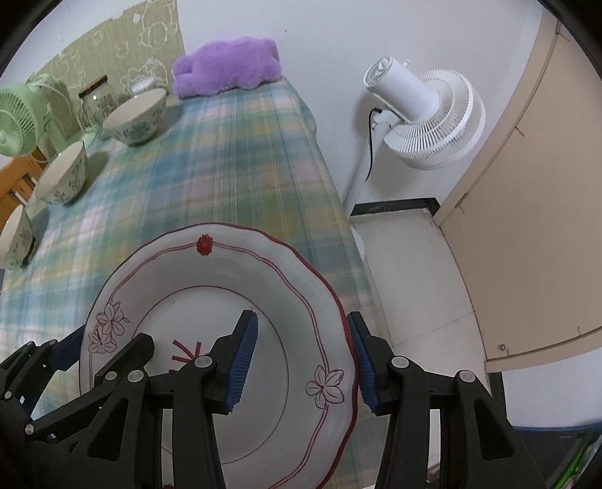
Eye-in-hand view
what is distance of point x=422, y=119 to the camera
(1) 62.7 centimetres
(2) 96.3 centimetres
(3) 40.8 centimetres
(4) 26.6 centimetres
(3)
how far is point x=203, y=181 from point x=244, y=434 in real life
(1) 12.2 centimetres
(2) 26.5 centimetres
(2)
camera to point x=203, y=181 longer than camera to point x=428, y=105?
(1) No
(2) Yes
(1)
